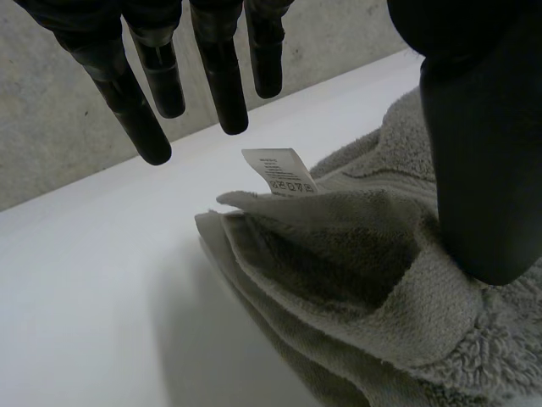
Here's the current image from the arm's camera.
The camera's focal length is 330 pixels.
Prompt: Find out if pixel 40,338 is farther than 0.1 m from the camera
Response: yes

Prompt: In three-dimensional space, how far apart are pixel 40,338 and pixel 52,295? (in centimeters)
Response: 5.2 cm

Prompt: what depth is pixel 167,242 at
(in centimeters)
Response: 32.6 cm

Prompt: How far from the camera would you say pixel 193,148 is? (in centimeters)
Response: 55.6 cm

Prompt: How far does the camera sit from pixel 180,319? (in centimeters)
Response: 23.9 cm

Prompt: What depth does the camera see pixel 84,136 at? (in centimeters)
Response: 56.5 cm

